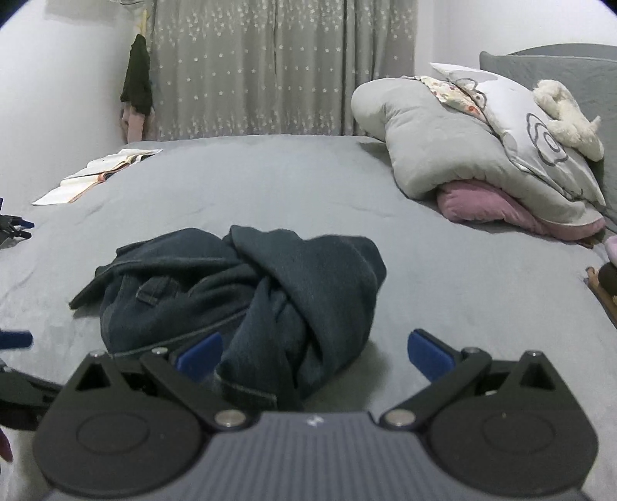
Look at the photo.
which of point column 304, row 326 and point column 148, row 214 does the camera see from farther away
Point column 148, row 214
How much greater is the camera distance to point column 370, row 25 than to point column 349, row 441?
Around 168.6 cm
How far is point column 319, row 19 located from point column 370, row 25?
Around 43.1 cm
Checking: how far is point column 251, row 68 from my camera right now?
Around 198.2 cm
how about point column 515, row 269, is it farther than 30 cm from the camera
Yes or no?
Yes
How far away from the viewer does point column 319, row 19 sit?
Around 173.0 cm
